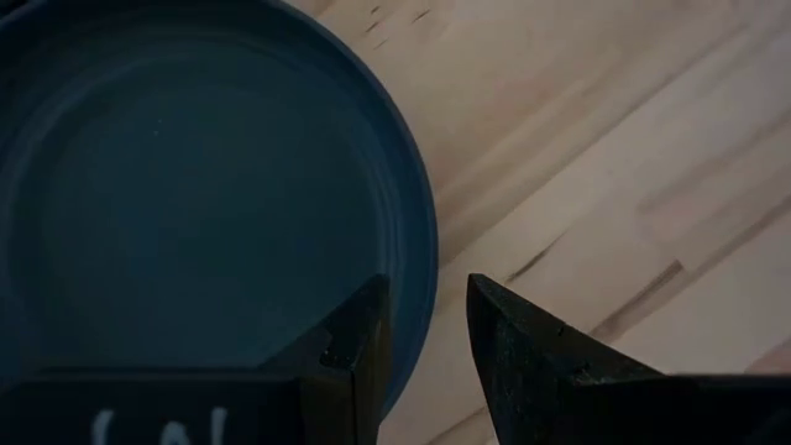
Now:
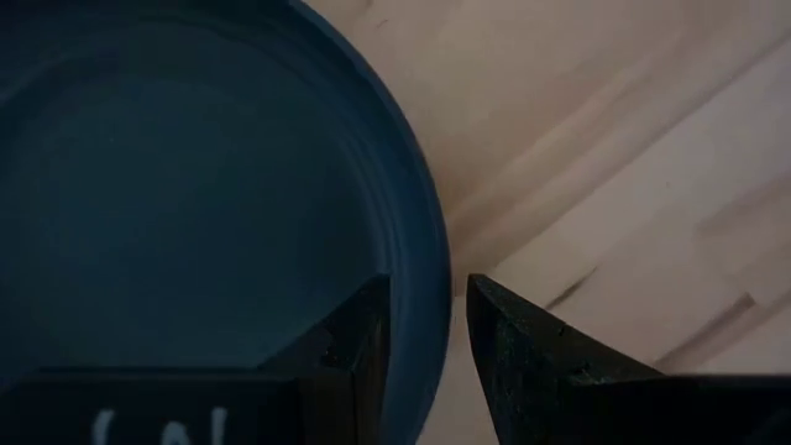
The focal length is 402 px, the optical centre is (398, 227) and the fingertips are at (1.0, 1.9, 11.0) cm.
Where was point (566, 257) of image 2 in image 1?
[528, 235]
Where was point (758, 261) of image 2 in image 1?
[684, 235]
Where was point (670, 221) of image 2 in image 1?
[614, 205]
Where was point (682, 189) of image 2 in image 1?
[623, 178]
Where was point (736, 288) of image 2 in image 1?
[668, 257]
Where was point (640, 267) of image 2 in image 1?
[588, 244]
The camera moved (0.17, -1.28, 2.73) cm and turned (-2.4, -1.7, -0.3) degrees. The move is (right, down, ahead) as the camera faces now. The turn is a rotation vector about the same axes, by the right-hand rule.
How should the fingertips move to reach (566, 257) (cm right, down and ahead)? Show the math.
Same point in image 1: (528, 235)
Lens distortion: small
Without the rotation = (528, 235) rotated by (2.4, 1.7, 0.3) degrees = (541, 219)
Shift in y = 219 − 257 = -38 px
Pixels from centre = 219 − 227 = -8 px
Depth = (focal length × move down − pixels from centre × move ahead) / shift = (402 × (-1.28) − (-8) × 2.73) / (-38) = (-514.56 − (-21.84)) / (-38) = -492.72 / (-38) = 13.0 cm
Right of the camera = (x − centre x) × depth / focal length = (566 − 398) × 13.0 / 402 = 5.4 cm
Down from the camera = (y − centre y) × depth / focal length = (257 − 227) × 13.0 / 402 = 1.0 cm
From the fingertips = (right, down, depth) − fingertips = (5.4, 1.0, 13.0) − (1.0, 1.9, 11.0) = (4.4, -0.9, 2.0) cm
Between the fingers? no
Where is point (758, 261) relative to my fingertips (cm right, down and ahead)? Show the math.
Same point in image 1: (684, 235)
Lens distortion: small
Without the rotation = (684, 235) rotated by (2.4, 1.7, 0.3) degrees = (702, 220)
Shift in x = 702 − 758 = -56 px
Pixels from centre = 702 − 398 = 304 px
Depth = (focal length × move right − pixels from centre × move ahead) / shift = (402 × 0.17 − 304 × 2.73) / (-56) = (68.34 − 829.92) / (-56) = -761.58 / (-56) = 13.6 cm
Right of the camera ≈ 12.4 cm
Down from the camera ≈ 1.2 cm
From the fingertips = (right, down, depth) − fingertips = (12.4, 1.2, 13.6) − (1.0, 1.9, 11.0) = (11.4, -0.7, 2.6) cm
Between the fingers? no
